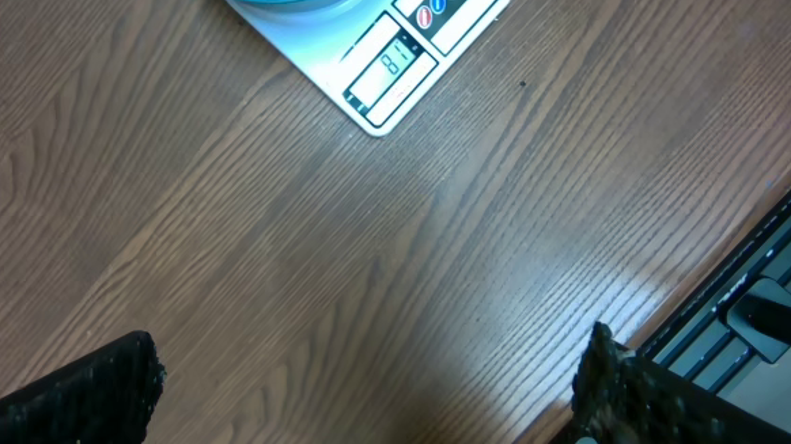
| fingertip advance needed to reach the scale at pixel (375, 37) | 0.275m |
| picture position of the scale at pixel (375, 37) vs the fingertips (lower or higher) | higher |
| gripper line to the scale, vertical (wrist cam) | 0.037m up |
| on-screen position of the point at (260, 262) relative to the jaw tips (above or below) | above |
